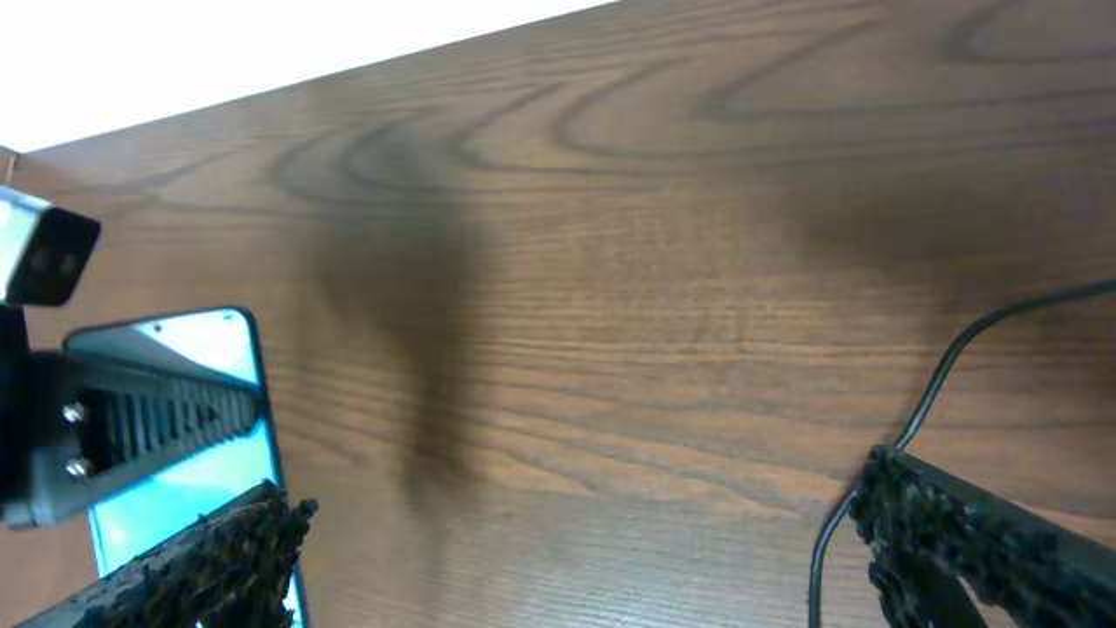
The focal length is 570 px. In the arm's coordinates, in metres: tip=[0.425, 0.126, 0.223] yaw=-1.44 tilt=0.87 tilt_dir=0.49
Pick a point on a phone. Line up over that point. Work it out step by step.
Phone: pixel (196, 342)
Where the gripper would land: (722, 529)
Offset right in the picture ≈ -0.190 m
Offset up in the picture ≈ 0.071 m
Picture right, in the arm's axes = (cos(yaw), sin(yaw)) = (cos(-1.44), sin(-1.44)) = (0.130, -0.991)
Picture up, in the arm's axes = (-sin(yaw), cos(yaw)) = (0.991, 0.130)
Move = offset right * picture right + offset up * picture up = -0.190 * (0.130, -0.991) + 0.071 * (0.991, 0.130) = (0.046, 0.198) m
Goal = tip + move = (0.425, 0.126) + (0.046, 0.198) = (0.471, 0.324) m
Distance to move = sqrt(0.046^2 + 0.198^2) = 0.203 m
Lined up already (within 0.02 m)? 0.203 >= 0.02, so no
